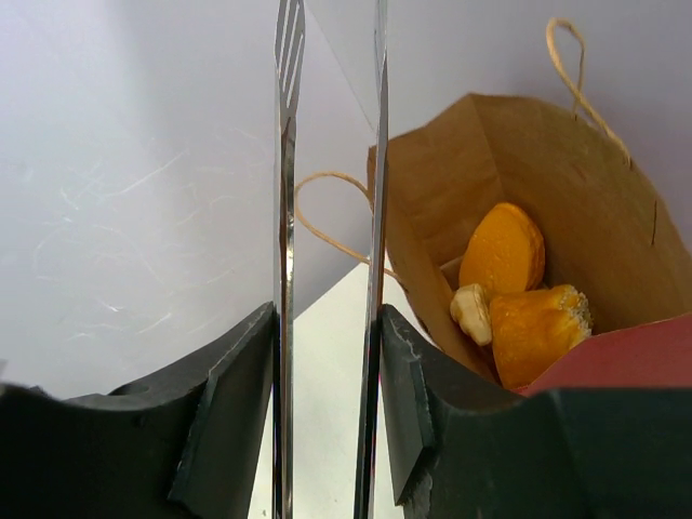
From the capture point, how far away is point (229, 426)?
88 millimetres

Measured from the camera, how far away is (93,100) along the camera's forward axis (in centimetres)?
51.7

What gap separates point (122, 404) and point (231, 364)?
0.034 meters

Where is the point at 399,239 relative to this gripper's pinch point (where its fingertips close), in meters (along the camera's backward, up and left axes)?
(-0.242, 0.041, -0.055)

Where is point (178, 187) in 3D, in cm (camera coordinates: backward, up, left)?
(-60.7, 11.3, 24.1)

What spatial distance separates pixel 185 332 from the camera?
702 millimetres

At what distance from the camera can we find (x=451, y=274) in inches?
22.74

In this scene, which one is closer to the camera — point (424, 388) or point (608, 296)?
point (424, 388)

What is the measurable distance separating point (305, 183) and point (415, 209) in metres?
0.257

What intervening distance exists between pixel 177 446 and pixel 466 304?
40.8 centimetres

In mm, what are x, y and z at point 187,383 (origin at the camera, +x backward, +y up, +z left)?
(-79, -22, 30)

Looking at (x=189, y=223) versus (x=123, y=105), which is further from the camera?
(x=189, y=223)

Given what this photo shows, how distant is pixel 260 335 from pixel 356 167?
0.648 metres

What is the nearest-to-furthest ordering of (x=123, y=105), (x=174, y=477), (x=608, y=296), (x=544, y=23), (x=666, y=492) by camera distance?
1. (x=666, y=492)
2. (x=174, y=477)
3. (x=544, y=23)
4. (x=608, y=296)
5. (x=123, y=105)

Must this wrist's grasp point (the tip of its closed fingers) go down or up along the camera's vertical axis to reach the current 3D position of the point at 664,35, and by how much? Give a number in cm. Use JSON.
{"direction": "up", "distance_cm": 16.5}

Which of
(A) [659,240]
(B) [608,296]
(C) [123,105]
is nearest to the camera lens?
(A) [659,240]

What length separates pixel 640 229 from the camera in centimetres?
29.2

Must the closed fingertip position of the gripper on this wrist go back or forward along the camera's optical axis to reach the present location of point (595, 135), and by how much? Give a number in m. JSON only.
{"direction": "forward", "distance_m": 0.164}

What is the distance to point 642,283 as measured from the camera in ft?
1.017

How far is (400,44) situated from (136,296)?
20.17 inches

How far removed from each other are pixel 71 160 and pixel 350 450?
50.8 centimetres

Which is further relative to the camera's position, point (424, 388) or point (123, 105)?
point (123, 105)

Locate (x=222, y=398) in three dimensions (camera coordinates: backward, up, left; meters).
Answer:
(-0.083, -0.026, 0.024)

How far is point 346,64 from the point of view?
633 mm

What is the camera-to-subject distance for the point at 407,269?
34.4 cm

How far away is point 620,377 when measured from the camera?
22.4 centimetres

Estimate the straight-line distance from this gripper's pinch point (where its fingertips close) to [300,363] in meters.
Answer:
0.541
